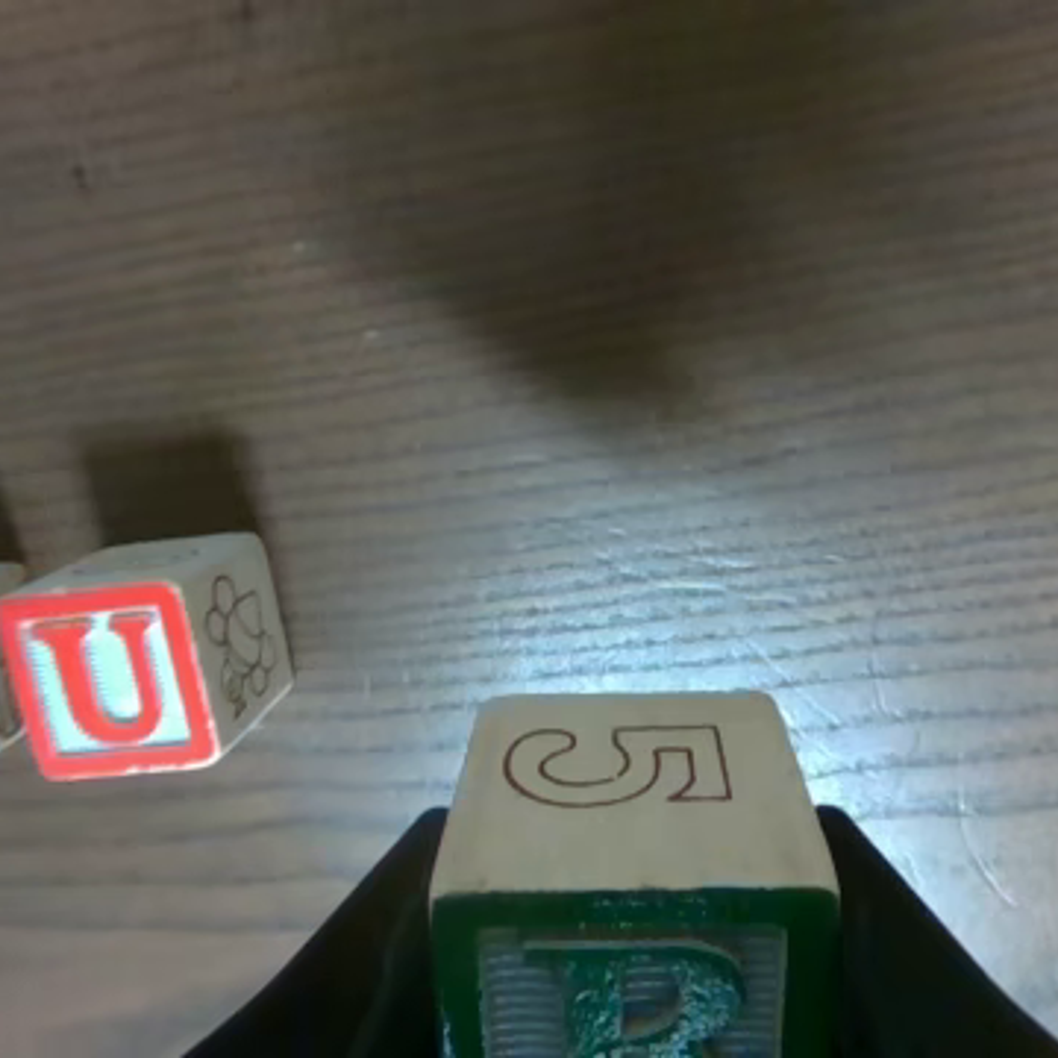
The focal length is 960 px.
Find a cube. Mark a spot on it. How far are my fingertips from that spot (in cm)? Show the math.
Where the fingertips would meet: pixel (605, 868), depth ~ 9.5 cm
Cube: pixel (630, 871), depth ~ 7.1 cm
Ahead = object depth - fingertip depth = 7.1 - 9.5 = -2.4 cm
Right of the fingertips ~ 0.2 cm
Down from the fingertips ~ -0.8 cm
Distance = sqrt(ahead**2 + right**2 + down**2) = sqrt((-2.4)**2 + 0.2**2 + (-0.8)**2) = 2.5 cm
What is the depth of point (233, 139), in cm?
15.1
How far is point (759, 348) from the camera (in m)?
0.155
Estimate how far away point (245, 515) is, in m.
0.167
